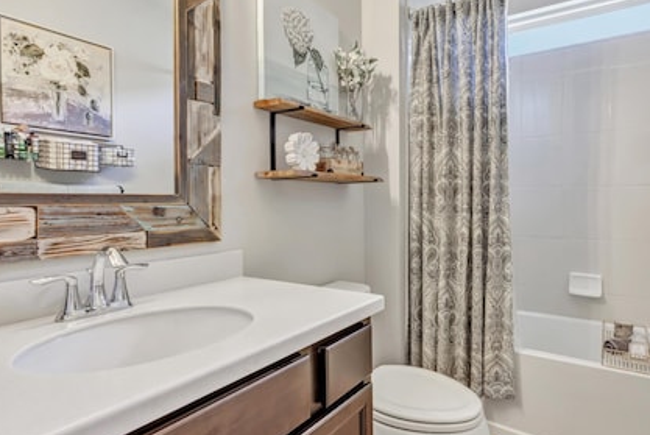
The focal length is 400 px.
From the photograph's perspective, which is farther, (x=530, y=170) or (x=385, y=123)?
(x=530, y=170)

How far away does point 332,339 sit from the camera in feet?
2.98

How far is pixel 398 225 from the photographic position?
1.90m

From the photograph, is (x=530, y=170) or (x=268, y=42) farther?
(x=530, y=170)

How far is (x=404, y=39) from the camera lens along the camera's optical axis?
74.3 inches

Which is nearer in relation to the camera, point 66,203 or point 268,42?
point 66,203

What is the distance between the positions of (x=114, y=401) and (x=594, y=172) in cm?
245

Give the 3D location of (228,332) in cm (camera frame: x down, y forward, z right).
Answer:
(28, 101, -23)

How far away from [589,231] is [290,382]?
2.11 metres

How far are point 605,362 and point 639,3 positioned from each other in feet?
6.35

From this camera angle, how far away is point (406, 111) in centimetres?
191

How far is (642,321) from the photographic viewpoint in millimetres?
2027

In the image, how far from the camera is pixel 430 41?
186 cm

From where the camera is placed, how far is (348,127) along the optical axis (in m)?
1.79

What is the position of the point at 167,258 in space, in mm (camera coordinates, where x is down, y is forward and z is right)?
(113, 1199, -441)

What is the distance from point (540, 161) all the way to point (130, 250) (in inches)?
87.5

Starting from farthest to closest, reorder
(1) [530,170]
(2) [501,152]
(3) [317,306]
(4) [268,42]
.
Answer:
(1) [530,170] > (2) [501,152] > (4) [268,42] > (3) [317,306]

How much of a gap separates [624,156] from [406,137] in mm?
1252

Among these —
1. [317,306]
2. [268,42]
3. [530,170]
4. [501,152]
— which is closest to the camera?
[317,306]

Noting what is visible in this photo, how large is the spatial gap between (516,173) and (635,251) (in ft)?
2.51

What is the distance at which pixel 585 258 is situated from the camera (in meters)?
2.18

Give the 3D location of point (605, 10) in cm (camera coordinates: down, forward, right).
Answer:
(-120, 211, 163)

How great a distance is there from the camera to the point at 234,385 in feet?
2.28
